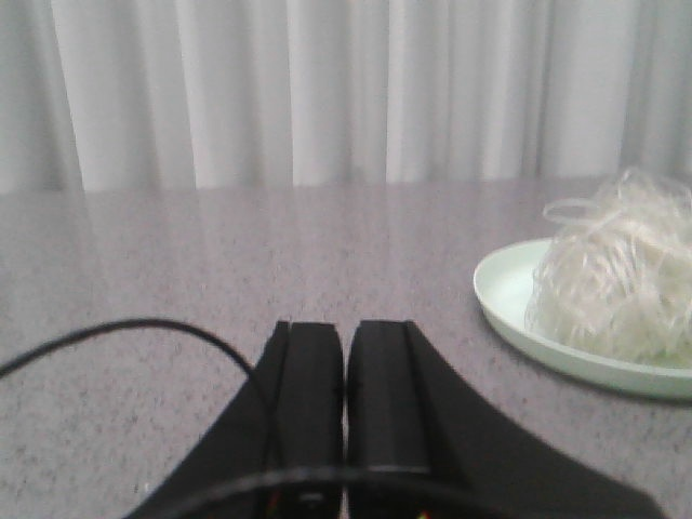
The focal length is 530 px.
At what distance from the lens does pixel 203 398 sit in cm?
27.6

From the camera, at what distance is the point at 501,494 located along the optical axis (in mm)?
62

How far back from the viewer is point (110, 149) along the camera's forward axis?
0.702 metres

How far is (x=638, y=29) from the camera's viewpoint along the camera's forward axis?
0.640m

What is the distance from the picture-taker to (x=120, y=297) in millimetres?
400

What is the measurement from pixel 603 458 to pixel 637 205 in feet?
0.495

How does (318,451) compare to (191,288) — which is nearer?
(318,451)

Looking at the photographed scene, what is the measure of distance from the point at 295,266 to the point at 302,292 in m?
0.051

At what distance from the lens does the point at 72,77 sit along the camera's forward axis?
664mm

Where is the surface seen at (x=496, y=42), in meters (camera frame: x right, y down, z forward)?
(0.181, -0.233, 0.645)

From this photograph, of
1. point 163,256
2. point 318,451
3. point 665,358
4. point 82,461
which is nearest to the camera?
point 318,451

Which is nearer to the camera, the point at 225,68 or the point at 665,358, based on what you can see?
the point at 665,358

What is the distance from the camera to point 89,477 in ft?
0.747

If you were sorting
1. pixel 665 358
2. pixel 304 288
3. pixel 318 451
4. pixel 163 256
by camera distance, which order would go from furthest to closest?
pixel 163 256 > pixel 304 288 > pixel 665 358 > pixel 318 451

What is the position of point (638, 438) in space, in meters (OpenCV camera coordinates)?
(0.129, 0.090, 0.237)

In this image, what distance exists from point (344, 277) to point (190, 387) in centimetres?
16.2

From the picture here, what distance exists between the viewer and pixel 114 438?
0.251 metres

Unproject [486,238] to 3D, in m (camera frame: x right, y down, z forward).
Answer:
(0.128, 0.003, 0.488)

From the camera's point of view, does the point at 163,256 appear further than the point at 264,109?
No

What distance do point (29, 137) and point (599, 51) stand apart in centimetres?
72.7

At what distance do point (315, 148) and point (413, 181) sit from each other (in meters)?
0.137

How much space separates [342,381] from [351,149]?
64.8 cm

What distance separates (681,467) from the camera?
219mm
